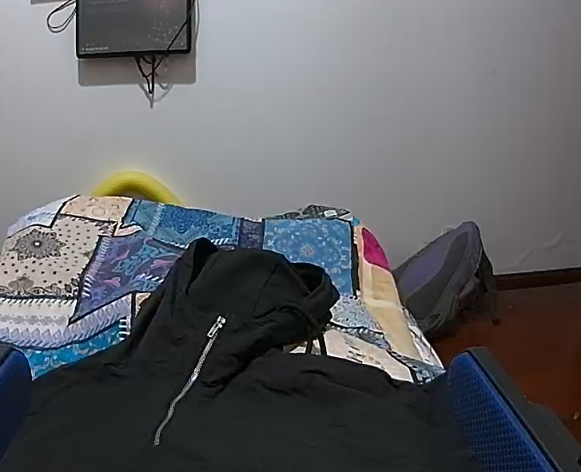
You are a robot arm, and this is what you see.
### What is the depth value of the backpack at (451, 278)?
Around 1.63 metres.

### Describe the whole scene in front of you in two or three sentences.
A black hooded garment is spread out on a surface covered with a colourful patchwork fabric. Behind it is a plain pale wall with a dark box-like device and cables at the upper left, and a curved yellow object peeks up behind the fabric. A dark bag leans against the wall on the right, next to a reddish-brown floor.

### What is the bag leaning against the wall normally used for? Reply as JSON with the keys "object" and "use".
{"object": "backpack", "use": "carrying belongings on the back"}

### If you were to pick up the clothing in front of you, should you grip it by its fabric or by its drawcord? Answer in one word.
Fabric

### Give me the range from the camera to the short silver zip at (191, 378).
Around 0.50 metres.

